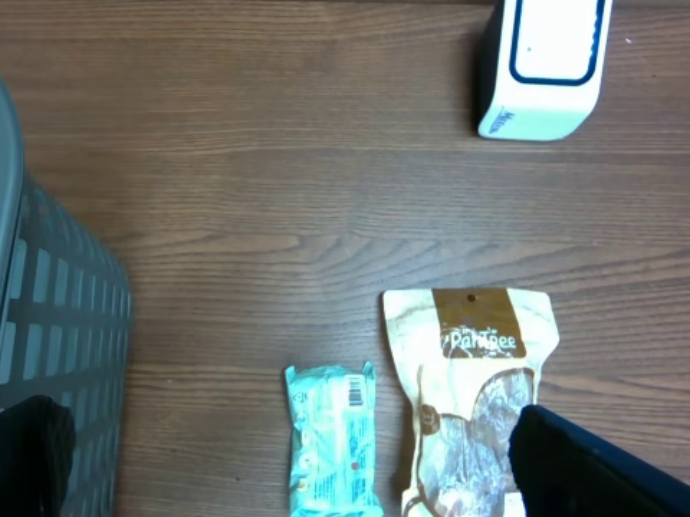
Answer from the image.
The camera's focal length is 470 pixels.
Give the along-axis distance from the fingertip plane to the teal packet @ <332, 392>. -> 233 mm or so.
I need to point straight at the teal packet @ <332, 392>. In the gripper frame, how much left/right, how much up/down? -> Shift 38 mm to the right and 201 mm down.
